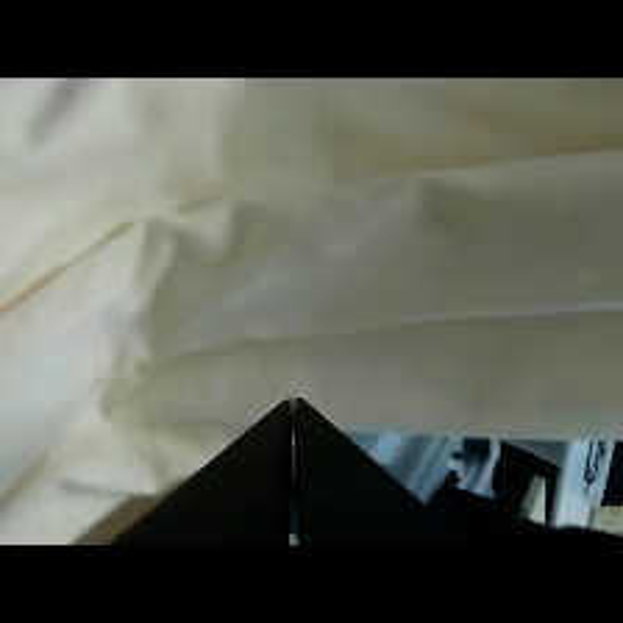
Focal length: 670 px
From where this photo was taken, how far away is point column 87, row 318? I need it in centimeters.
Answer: Looks like 24.4 centimeters.
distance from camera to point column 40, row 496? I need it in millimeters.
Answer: It's roughly 245 millimeters from the lens.
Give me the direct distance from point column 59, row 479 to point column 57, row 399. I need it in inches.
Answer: Around 1.3 inches.
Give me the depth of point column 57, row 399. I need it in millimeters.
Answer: Looks like 242 millimeters.
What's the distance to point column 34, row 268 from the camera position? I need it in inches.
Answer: Roughly 8.8 inches.
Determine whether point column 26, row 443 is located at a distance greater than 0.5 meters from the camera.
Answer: no
